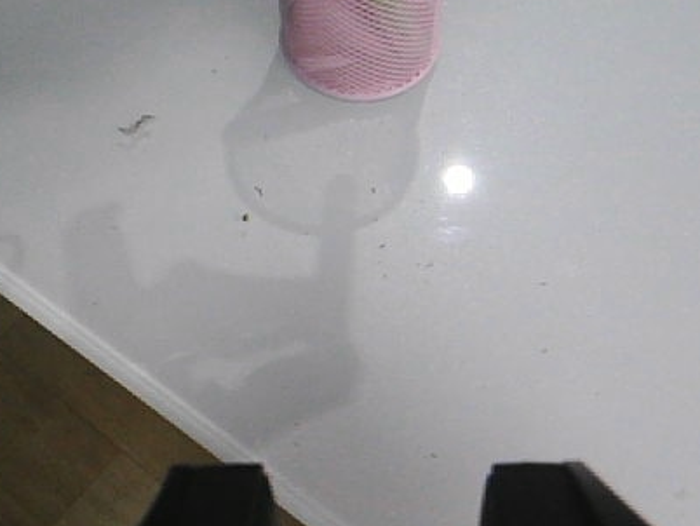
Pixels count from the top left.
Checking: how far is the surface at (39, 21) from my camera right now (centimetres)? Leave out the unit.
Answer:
45.2
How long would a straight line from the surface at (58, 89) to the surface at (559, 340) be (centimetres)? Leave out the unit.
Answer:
27.2
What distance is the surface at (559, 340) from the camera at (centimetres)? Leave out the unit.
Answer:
37.3
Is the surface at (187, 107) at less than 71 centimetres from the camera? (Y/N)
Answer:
Y
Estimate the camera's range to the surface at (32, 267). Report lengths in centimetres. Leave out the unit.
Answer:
38.9
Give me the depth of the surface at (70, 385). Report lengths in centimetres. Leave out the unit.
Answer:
118.8
